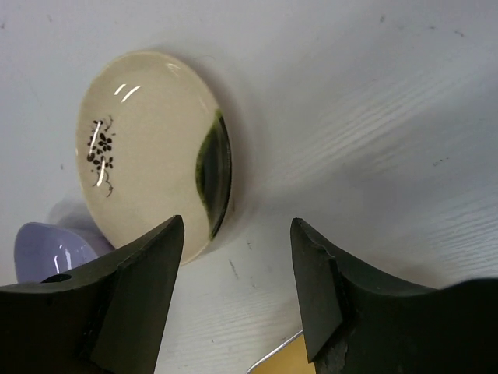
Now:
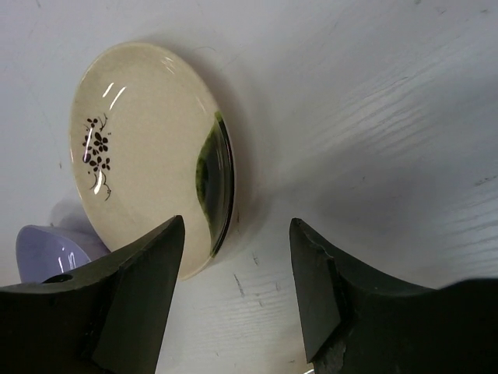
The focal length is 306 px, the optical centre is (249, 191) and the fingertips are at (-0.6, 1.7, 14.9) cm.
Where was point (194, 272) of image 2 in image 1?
[192, 257]
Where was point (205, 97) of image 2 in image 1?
[206, 98]
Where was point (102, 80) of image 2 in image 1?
[109, 85]
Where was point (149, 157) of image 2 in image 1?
[152, 154]
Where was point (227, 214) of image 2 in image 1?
[224, 204]
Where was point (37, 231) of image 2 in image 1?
[39, 228]
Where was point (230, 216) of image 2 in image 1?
[226, 206]
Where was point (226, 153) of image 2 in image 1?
[224, 148]
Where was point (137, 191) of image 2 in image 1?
[139, 187]
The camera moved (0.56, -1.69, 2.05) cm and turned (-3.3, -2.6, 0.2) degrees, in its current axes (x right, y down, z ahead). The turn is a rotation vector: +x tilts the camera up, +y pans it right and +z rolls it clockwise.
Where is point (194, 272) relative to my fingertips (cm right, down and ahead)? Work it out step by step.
Same point in image 1: (192, 257)
Lens distortion: small
With the camera's turn undone = (192, 257) rotated by (3.3, 2.6, -0.2) degrees = (207, 239)
Shift in y = 239 - 272 = -33 px
Pixels from centre = 239 - 191 = 48 px
Depth = (focal length * move down - pixels from centre * move ahead) / shift = (306 * (-1.69) - 48 * 2.05) / (-33) = (-517.14 - 98.4) / (-33) = -615.54 / (-33) = 18.7 cm
Right of the camera = (x - centre x) * depth / focal length = (194 - 249) * 18.7 / 306 = -3.4 cm
Down from the camera = (y - centre y) * depth / focal length = (272 - 191) * 18.7 / 306 = 5.0 cm
From the fingertips = (right, down, depth) - fingertips = (-3.4, 5.0, 18.7) - (-0.6, 1.7, 14.9) = (-2.8, 3.3, 3.8) cm
Would the fingertips close on that exact spot? no
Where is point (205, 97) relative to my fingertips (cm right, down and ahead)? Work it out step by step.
Same point in image 1: (206, 98)
Lens distortion: small
With the camera's turn undone = (206, 98) rotated by (3.3, 2.6, -0.2) degrees = (219, 79)
Shift in y = 79 - 97 = -18 px
Pixels from centre = 79 - 191 = -112 px
Depth = (focal length * move down - pixels from centre * move ahead) / shift = (306 * (-1.69) - (-112) * 2.05) / (-18) = (-517.14 - (-229.6)) / (-18) = -287.54 / (-18) = 16.0 cm
Right of the camera = (x - centre x) * depth / focal length = (205 - 249) * 16.0 / 306 = -2.3 cm
Down from the camera = (y - centre y) * depth / focal length = (97 - 191) * 16.0 / 306 = -4.9 cm
From the fingertips = (right, down, depth) - fingertips = (-2.3, -4.9, 16.0) - (-0.6, 1.7, 14.9) = (-1.7, -6.6, 1.1) cm
Would the fingertips close on that exact spot? no
